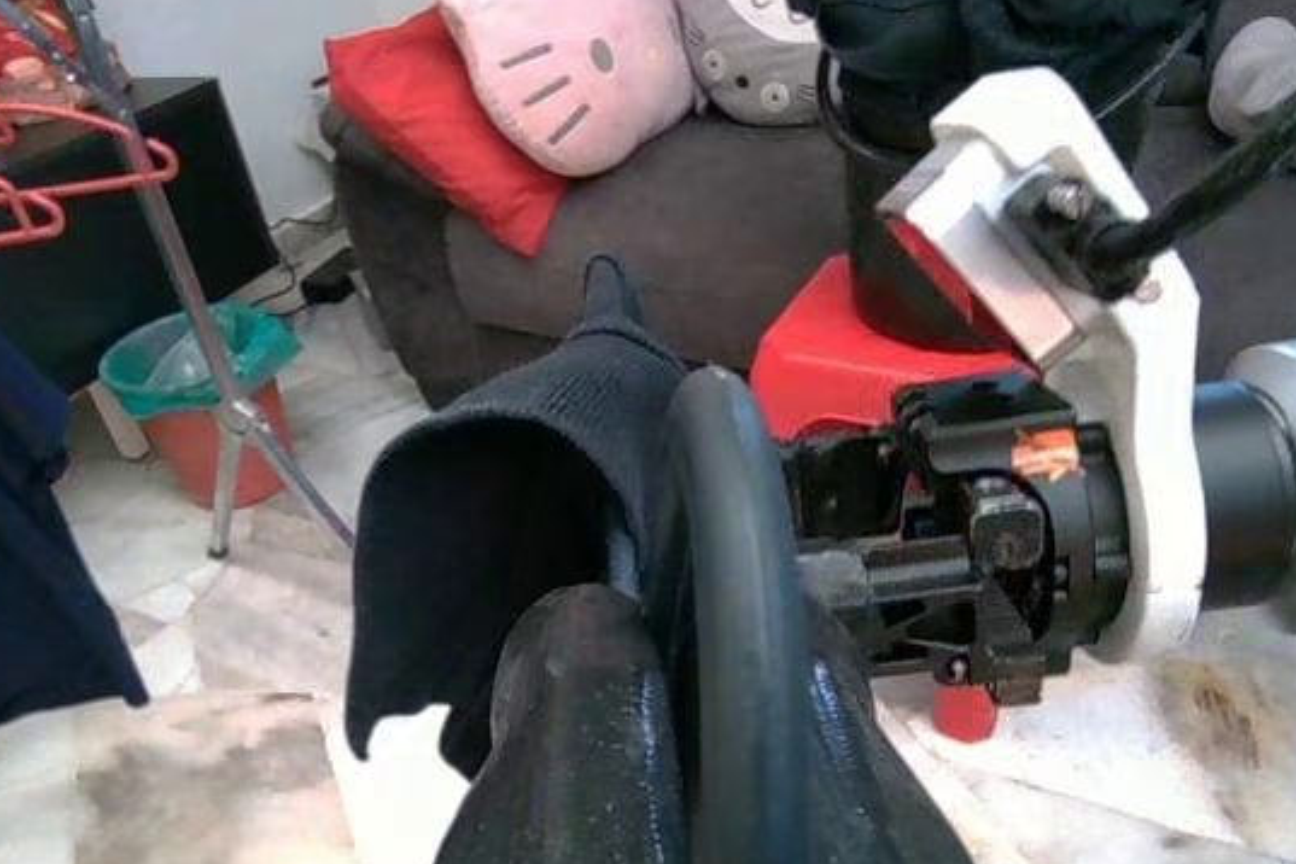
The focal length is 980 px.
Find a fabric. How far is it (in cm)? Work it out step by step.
Position in the image: (476, 170)
Endpoints: (368, 33), (534, 252)
Span in the image = √((534 − 368)² + (252 − 33)²) = 275 px
Actual span ≈ 37.2 cm
Depth = focal length × actual span ÷ span in the image = 980 × 37.2 ÷ 275 = 132.6 cm
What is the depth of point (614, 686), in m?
0.075
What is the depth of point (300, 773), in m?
1.168
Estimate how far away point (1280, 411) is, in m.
0.187
